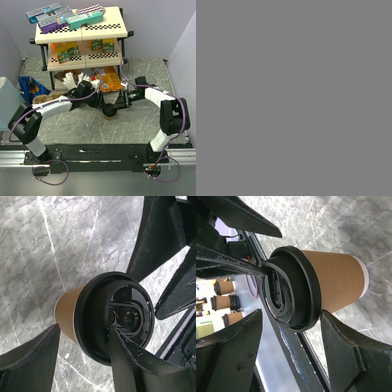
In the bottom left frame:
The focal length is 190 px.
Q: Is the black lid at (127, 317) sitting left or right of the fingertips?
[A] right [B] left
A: A
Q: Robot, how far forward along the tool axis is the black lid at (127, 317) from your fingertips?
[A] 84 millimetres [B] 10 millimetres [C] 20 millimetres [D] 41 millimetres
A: C
